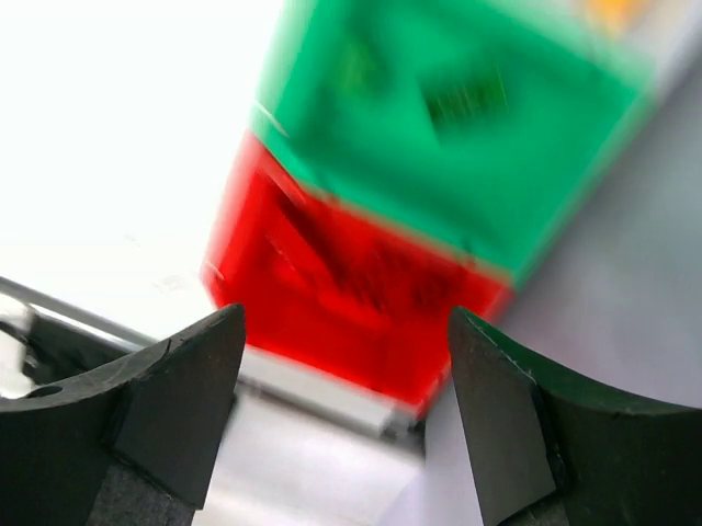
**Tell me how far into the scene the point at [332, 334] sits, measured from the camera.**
32.2 cm

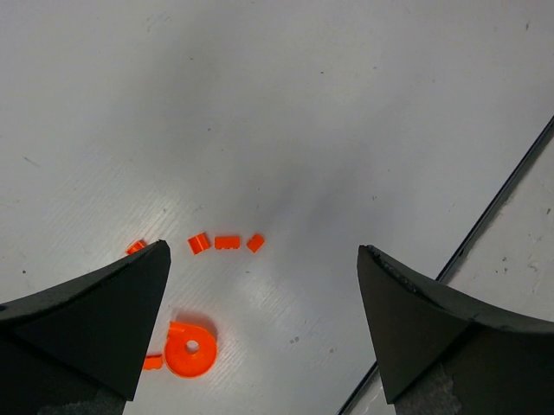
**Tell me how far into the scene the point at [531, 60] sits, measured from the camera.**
38.4 cm

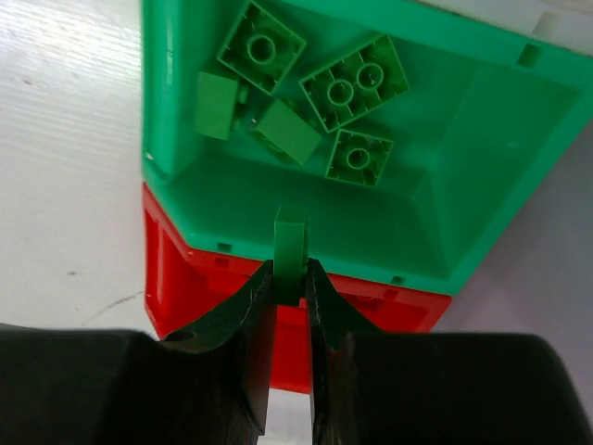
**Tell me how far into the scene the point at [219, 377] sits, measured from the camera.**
5.3 cm

